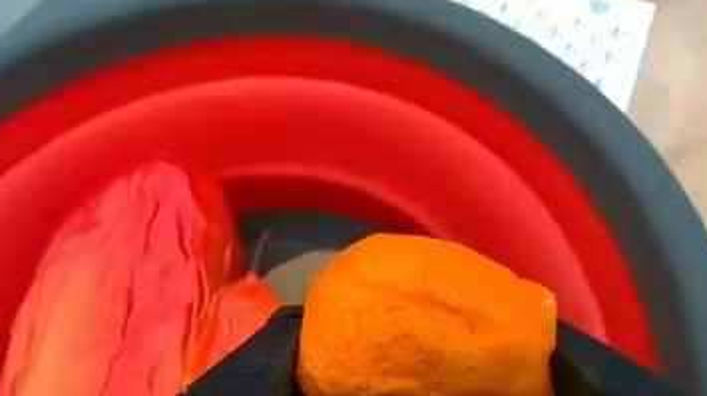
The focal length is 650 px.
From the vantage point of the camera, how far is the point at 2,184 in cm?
17.6

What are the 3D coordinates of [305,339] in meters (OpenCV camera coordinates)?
(-0.007, 0.020, 0.091)

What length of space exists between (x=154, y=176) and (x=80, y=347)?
47 mm

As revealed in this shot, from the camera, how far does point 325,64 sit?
184 mm

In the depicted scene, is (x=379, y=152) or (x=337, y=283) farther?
(x=379, y=152)

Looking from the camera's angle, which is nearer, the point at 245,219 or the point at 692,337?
the point at 692,337

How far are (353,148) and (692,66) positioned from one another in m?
0.348

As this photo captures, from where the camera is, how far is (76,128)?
0.184m

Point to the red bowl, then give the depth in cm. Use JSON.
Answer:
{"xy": [550, 118], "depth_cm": 14.9}

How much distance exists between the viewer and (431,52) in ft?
0.552

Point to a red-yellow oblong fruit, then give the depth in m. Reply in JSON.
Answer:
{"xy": [114, 335], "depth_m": 0.144}

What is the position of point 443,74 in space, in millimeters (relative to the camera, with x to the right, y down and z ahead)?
(23, -32, 170)

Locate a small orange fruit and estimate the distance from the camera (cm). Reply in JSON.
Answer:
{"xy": [425, 377], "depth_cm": 8.4}

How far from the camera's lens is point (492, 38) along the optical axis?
15.7 centimetres

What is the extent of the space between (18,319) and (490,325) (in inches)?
4.72

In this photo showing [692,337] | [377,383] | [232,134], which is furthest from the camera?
[232,134]

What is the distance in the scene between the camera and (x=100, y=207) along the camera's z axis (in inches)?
6.40

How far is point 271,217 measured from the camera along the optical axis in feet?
0.681

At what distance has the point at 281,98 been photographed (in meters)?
0.190

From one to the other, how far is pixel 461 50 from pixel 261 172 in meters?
0.072
